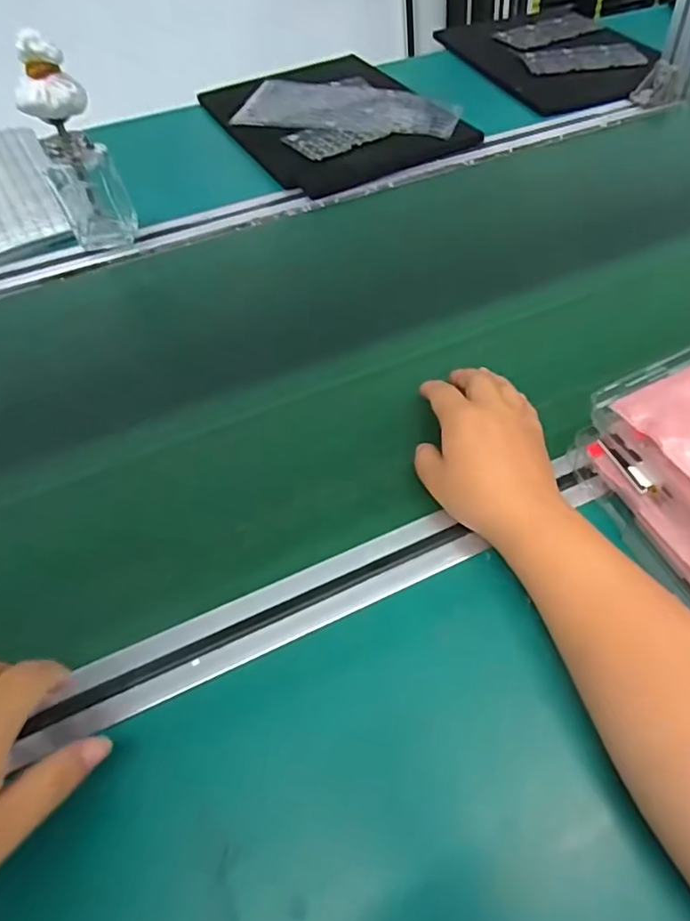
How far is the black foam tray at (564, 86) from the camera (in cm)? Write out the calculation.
Endpoints: (434, 34), (658, 57)
Real span ≈ 32.9 cm
Span in pixels = sqrt((658 - 434)^2 + (57 - 34)^2) = 225 px
Focal length ≈ 560 px
Depth = focal length * real span / span in pixels = 560 * 32.9 / 225 = 81.9 cm
